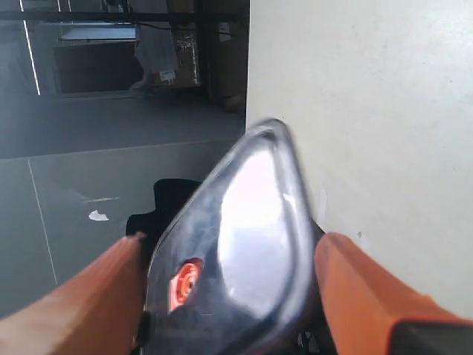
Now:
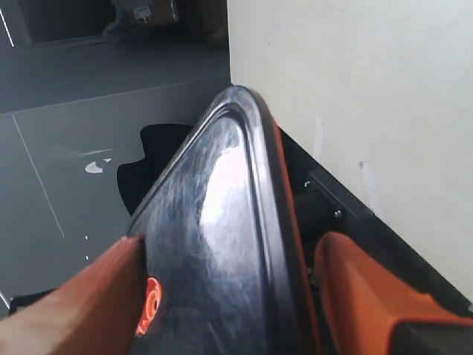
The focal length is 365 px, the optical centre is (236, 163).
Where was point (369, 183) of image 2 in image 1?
[367, 252]
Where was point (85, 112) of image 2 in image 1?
[103, 162]
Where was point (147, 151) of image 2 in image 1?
[157, 204]
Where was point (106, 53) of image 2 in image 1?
[129, 109]
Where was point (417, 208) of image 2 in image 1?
[407, 277]
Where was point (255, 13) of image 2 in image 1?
[272, 92]
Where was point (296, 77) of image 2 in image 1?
[305, 150]
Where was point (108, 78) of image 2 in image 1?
[129, 132]
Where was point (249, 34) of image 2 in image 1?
[265, 108]
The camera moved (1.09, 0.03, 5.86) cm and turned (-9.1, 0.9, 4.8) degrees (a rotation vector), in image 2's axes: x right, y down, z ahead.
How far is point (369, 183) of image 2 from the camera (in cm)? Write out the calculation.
Same point in image 1: (367, 252)
Lens distortion: small
Corrected for the turn = (367, 252) rotated by (9.1, -0.9, -4.8) degrees = (362, 182)
Shift in x = 362 - 369 = -7 px, too small to triangulate
Depth ≈ 41.9 cm
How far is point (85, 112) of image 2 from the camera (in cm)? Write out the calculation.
Same point in image 1: (103, 162)
Lens distortion: small
Corrected for the turn = (103, 162) rotated by (9.1, -0.9, -4.8) degrees = (93, 115)
Shift in x = 93 - 85 = 8 px, too small to triangulate
Depth ≈ 147.3 cm
